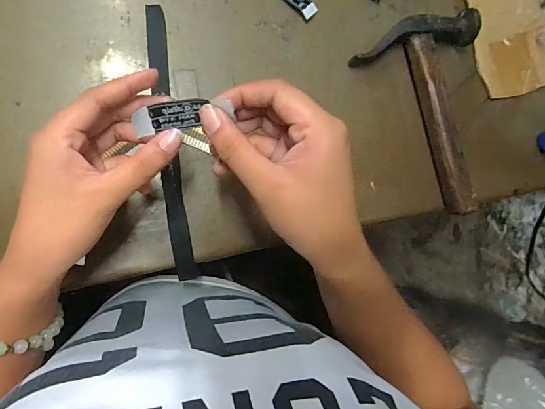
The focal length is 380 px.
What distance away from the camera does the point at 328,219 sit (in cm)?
21.0

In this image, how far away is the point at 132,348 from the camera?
0.746 feet

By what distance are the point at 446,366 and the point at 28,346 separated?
30.0 cm

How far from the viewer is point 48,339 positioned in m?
0.238

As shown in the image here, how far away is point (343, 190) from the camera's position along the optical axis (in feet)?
0.695

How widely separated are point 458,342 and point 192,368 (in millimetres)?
627

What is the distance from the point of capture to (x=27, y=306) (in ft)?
0.682

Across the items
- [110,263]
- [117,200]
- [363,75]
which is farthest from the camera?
[363,75]

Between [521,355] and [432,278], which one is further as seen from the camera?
[432,278]

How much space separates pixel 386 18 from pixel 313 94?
0.109m

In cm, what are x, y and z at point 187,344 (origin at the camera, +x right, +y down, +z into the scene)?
(-5.4, 8.6, 23.4)

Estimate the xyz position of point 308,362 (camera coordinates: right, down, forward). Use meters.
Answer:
(0.018, 0.088, 0.220)

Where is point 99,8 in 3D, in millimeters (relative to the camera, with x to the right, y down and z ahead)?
(-150, -170, 299)

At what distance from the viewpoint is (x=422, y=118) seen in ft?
1.239

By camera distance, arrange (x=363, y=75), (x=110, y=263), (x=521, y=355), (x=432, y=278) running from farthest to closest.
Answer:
(x=432, y=278), (x=521, y=355), (x=363, y=75), (x=110, y=263)

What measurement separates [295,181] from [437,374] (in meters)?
0.202

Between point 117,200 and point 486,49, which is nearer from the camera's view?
point 117,200

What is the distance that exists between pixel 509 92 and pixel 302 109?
0.301m

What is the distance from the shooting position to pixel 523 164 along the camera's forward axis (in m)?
0.407

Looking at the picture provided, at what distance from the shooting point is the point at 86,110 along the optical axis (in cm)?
20.7

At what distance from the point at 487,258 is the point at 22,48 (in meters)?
0.659

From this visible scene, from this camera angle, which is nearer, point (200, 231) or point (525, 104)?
point (200, 231)

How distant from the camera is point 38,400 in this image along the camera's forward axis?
0.187m
